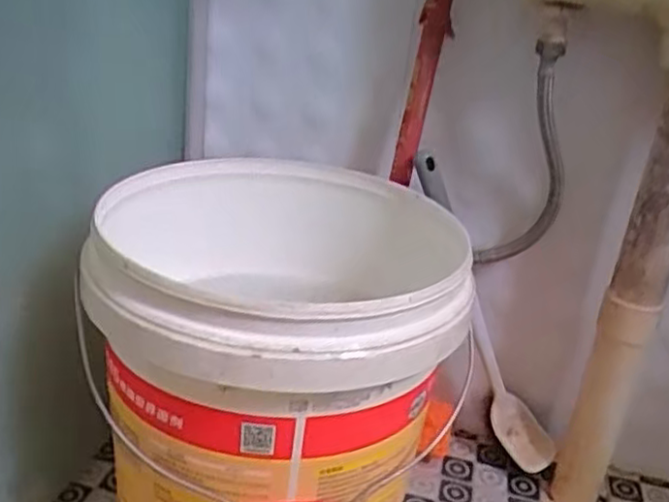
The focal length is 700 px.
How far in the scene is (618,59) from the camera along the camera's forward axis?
2.281ft

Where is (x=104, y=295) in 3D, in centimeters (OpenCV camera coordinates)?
(-15.1, 2.9, 46.3)

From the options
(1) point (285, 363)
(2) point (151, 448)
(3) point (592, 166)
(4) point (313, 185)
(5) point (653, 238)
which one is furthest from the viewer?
(3) point (592, 166)

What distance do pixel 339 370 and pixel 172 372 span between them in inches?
4.27

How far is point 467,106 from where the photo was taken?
686 millimetres

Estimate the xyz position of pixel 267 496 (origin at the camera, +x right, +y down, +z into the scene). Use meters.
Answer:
(-0.048, 0.174, 0.497)

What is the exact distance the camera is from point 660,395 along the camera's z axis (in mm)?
782

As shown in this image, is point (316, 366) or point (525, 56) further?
point (525, 56)

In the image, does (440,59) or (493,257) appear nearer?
(440,59)

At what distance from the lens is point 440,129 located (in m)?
0.689

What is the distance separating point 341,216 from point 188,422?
30.6cm

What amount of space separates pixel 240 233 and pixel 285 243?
0.053 m

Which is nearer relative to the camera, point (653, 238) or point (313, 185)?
point (653, 238)

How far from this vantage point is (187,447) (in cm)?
49.1

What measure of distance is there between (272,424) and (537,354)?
51.7cm

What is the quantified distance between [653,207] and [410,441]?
0.300 m

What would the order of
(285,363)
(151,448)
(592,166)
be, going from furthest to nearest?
1. (592,166)
2. (151,448)
3. (285,363)

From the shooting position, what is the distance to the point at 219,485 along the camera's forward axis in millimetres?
495

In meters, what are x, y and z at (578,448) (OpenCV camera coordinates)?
(0.257, 0.208, 0.742)

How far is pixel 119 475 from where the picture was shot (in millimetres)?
565

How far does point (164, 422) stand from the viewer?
49.1cm

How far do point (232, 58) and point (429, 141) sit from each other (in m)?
0.208

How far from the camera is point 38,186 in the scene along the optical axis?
2.091ft
